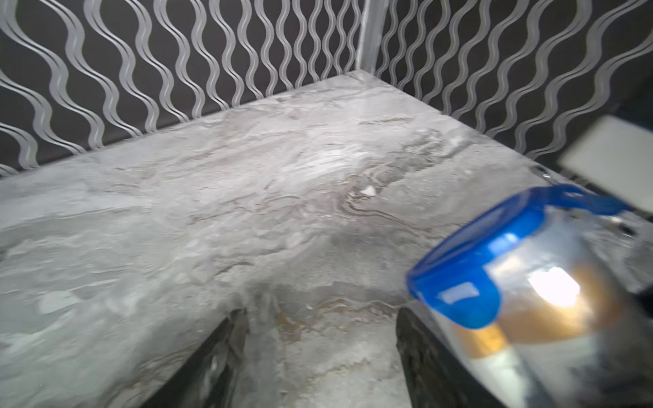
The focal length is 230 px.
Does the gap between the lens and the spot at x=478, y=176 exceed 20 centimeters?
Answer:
Yes.
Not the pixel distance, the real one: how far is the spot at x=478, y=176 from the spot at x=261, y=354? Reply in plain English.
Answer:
A straight line from the spot at x=478, y=176 to the spot at x=261, y=354 would be 38.3 centimeters long.
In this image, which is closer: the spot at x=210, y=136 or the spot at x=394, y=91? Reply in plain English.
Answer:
Weighing the spot at x=210, y=136 against the spot at x=394, y=91 for camera distance, the nearer is the spot at x=210, y=136.
